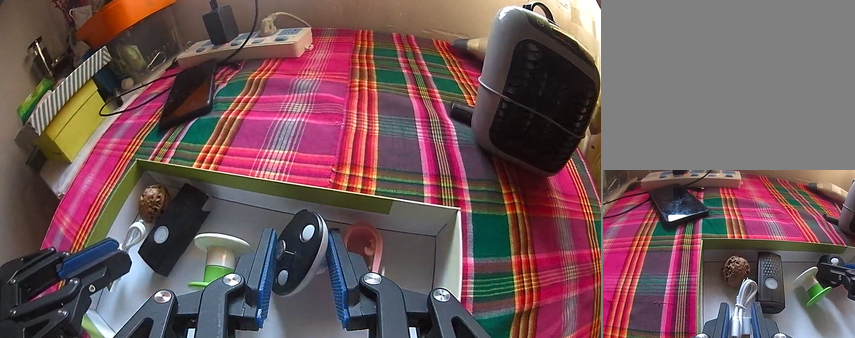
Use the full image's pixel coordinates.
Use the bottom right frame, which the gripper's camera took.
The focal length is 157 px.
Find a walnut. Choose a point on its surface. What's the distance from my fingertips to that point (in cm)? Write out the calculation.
Where the fingertips would meet: at (739, 308), depth: about 13.1 cm
Walnut: at (735, 270), depth: about 14.9 cm
Forward = object depth - fingertip depth = 14.9 - 13.1 = 1.8 cm
Right of the fingertips: about -0.4 cm
Down from the fingertips: about -3.2 cm
Total distance = sqrt(forward^2 + right^2 + down^2) = sqrt(1.8^2 + (-0.4)^2 + (-3.2)^2) = 3.7 cm
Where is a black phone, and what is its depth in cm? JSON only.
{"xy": [679, 206], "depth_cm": 24.0}
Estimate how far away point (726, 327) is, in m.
0.092
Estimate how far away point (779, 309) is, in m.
0.137
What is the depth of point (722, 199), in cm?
28.7
